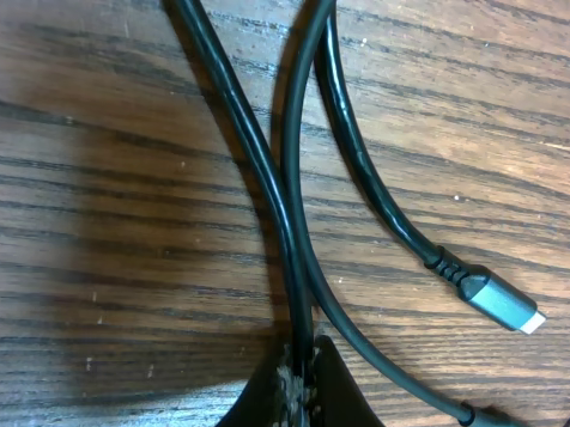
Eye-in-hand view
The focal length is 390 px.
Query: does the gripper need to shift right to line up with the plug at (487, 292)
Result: Yes
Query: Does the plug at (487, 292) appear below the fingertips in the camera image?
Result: No
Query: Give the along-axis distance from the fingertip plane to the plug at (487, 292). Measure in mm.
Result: 17 millimetres
